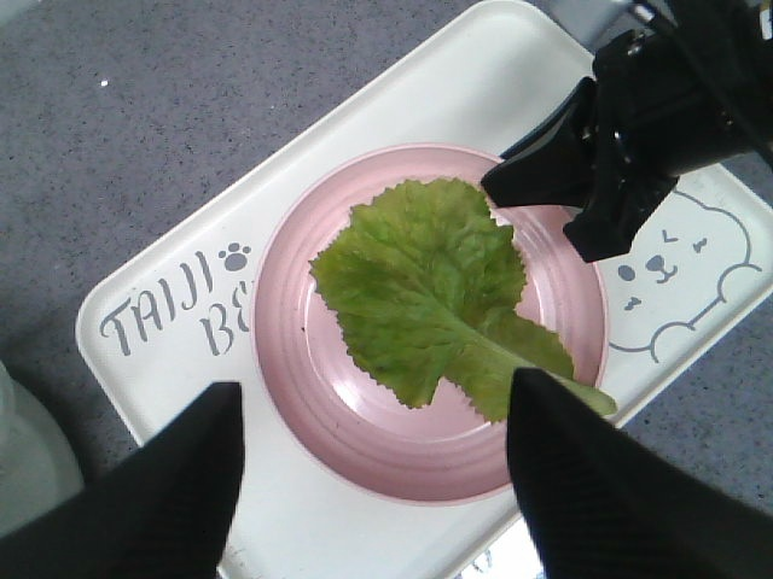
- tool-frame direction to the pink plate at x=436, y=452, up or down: Down
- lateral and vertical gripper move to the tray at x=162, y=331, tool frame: Left 13.0 cm and down 10.8 cm
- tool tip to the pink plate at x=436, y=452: 23.7 cm
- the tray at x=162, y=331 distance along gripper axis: 24.0 cm
